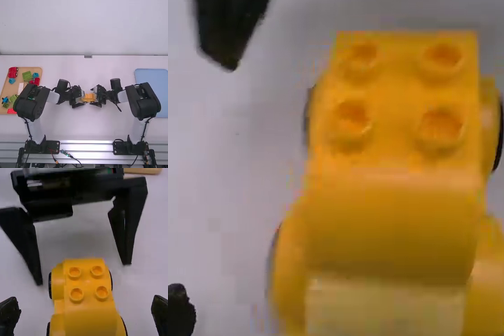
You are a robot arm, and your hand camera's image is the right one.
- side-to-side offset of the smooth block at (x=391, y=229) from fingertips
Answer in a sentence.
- Lining my fingers up with the smooth block at (x=391, y=229) takes a sideways move of 6 mm to the right.
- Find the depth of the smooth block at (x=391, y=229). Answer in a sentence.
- Looking through the camera, the smooth block at (x=391, y=229) is about 67 mm away.
